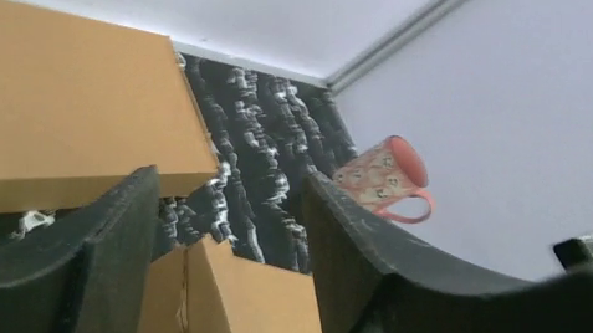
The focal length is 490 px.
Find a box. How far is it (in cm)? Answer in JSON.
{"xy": [40, 104], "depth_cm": 40.4}
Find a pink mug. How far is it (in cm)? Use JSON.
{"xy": [388, 173], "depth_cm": 68.4}
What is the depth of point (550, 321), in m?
0.036
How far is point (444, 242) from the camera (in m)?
0.828
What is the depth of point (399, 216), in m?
0.770
